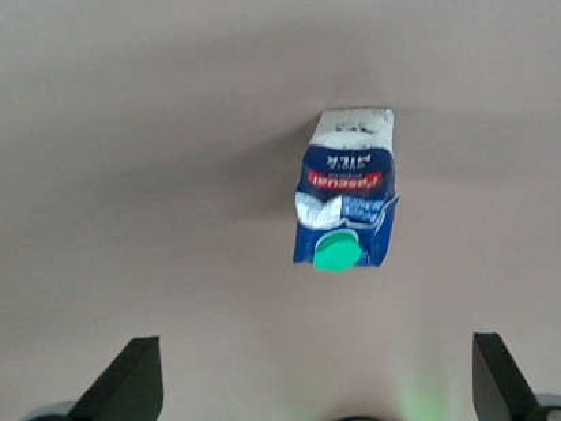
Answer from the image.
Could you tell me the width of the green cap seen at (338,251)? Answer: 33 millimetres
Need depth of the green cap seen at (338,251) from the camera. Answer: 379 millimetres
